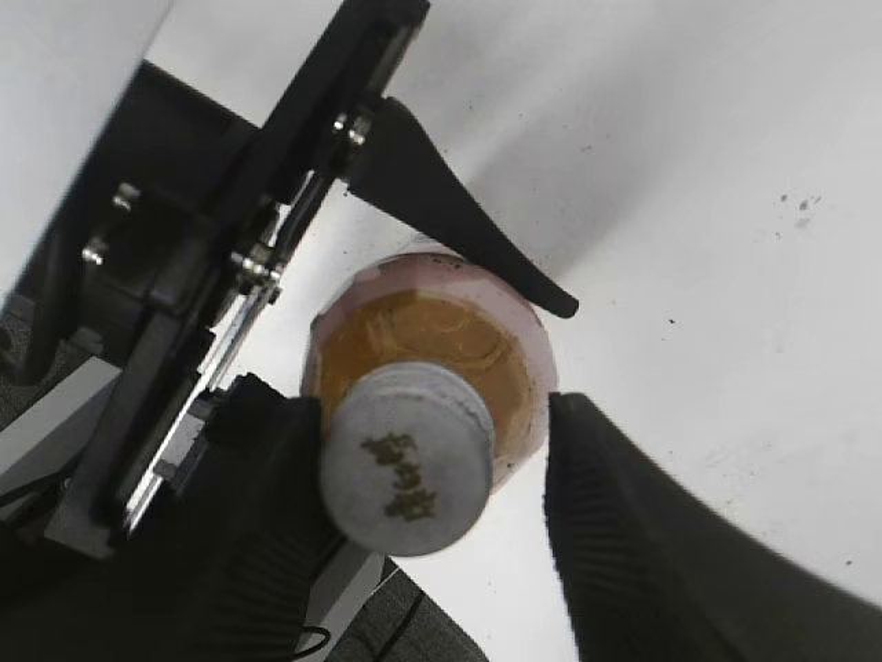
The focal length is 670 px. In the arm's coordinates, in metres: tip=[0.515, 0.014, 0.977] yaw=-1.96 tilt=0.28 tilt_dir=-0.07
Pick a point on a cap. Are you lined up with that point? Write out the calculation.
Cap: pixel (405, 461)
Where the gripper would land: (437, 447)
Gap right in the picture ≈ -0.004 m
Gap up in the picture ≈ 0.003 m
Picture right, in the arm's axes = (cos(yaw), sin(yaw)) = (cos(-1.96), sin(-1.96)) = (-0.379, -0.925)
Picture up, in the arm's axes = (-sin(yaw), cos(yaw)) = (0.925, -0.379)
Move = gap right * picture right + gap up * picture up = -0.004 * (-0.379, -0.925) + 0.003 * (0.925, -0.379) = (0.004, 0.003) m
New position = tip + move = (0.515, 0.014) + (0.004, 0.003) = (0.519, 0.017) m
Distance to move = sqrt(0.004^2 + 0.003^2) = 0.005 m
Lined up (within 0.02 m)? 0.005 < 0.02, so yes
